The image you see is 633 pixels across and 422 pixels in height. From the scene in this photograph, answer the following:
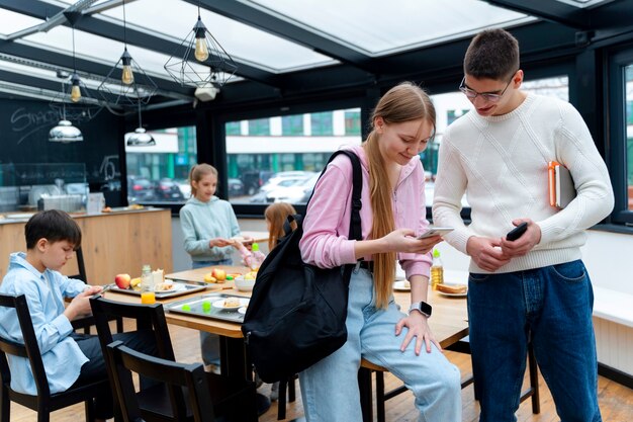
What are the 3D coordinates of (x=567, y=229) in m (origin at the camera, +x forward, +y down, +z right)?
(1.58, 0.05, 0.69)

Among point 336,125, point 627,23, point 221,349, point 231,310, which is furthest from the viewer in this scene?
point 336,125

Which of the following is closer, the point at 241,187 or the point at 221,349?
the point at 221,349

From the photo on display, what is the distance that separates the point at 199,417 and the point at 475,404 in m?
2.29

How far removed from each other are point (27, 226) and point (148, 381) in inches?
32.9

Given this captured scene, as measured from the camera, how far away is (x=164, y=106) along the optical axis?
7750 mm

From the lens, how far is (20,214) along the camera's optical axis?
698 cm

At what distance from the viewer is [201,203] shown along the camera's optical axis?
400cm

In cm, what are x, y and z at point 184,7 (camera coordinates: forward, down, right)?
(453, -160, -104)

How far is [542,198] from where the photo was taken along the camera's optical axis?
1.66m

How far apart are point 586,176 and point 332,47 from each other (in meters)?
3.63

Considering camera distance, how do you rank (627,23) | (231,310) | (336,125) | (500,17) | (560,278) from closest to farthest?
(560,278) → (231,310) → (627,23) → (500,17) → (336,125)

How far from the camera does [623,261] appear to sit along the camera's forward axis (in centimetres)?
361

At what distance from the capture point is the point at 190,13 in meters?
4.66

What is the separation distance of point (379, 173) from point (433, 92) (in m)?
3.63

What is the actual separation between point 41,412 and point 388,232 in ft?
5.09

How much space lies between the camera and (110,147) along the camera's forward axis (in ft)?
27.6

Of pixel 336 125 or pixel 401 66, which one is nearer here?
pixel 401 66

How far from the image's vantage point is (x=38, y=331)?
222 centimetres

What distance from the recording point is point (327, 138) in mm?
6168

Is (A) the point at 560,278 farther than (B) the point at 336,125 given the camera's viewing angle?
No

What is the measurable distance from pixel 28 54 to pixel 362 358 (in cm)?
542

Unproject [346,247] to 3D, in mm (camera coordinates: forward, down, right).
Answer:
(1529, 97, 80)
